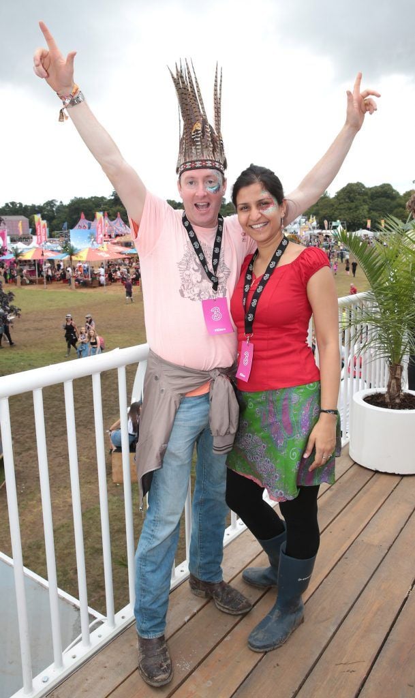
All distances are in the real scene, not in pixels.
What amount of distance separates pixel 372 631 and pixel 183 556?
3257 millimetres

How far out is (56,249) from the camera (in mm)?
35875

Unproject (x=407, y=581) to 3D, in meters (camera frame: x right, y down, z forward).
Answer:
(0.82, 0.95, 2.10)

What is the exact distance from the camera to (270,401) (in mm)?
1647

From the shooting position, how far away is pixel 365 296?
10.7 feet

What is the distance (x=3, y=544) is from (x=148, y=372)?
4.14m

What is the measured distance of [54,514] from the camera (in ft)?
18.3

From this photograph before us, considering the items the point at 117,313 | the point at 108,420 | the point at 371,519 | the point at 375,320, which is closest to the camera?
the point at 371,519

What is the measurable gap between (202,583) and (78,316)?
17531 millimetres

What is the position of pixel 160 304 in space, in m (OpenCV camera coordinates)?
(-0.15, -0.14, 1.64)

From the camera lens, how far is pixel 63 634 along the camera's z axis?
297cm

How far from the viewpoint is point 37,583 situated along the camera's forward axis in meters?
3.28

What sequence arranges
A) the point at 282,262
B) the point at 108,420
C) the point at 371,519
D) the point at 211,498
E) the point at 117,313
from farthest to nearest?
the point at 117,313
the point at 108,420
the point at 371,519
the point at 211,498
the point at 282,262

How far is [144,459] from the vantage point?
64.6 inches

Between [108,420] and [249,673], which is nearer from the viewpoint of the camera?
[249,673]

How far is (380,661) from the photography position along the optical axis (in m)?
1.71

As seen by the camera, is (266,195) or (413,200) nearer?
(266,195)

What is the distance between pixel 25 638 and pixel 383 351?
100 inches

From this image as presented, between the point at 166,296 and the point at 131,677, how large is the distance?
1240 mm

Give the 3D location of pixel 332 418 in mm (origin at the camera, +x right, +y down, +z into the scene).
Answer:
(393, 217, 1612)

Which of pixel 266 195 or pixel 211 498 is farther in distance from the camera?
pixel 211 498

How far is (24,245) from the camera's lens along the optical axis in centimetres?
3747

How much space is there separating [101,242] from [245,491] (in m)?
32.2
